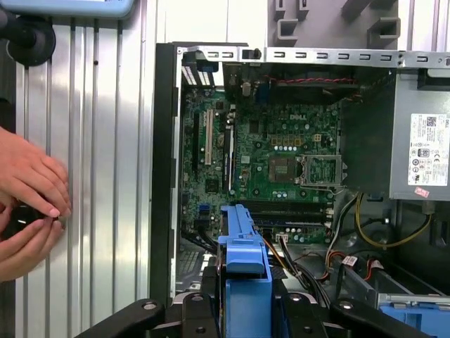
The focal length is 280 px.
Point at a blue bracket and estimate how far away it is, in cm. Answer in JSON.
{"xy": [249, 277], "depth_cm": 13.1}
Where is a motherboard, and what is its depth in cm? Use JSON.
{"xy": [264, 158], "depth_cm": 44.6}
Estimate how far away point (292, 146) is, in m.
0.443
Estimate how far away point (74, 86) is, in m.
0.470
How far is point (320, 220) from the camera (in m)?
0.437
